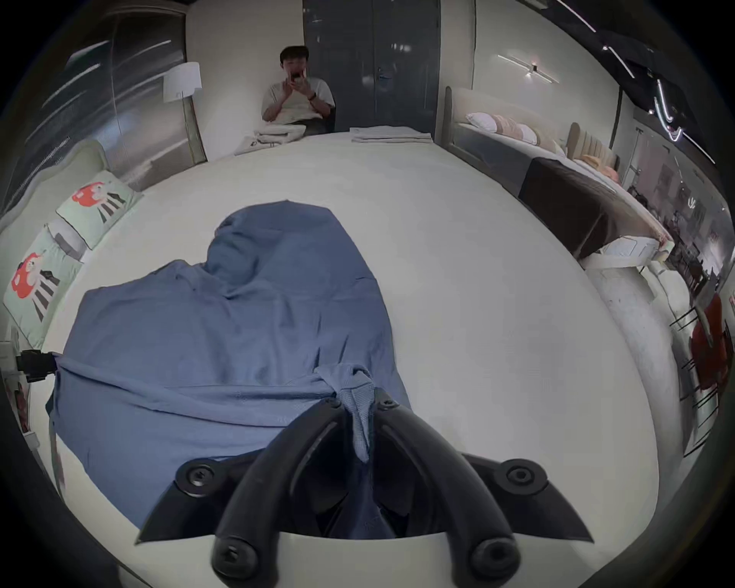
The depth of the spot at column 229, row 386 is 0.123 meters.
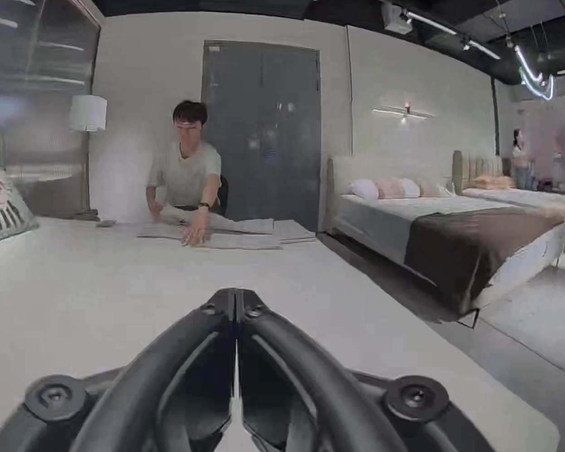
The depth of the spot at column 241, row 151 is 2.815 meters.
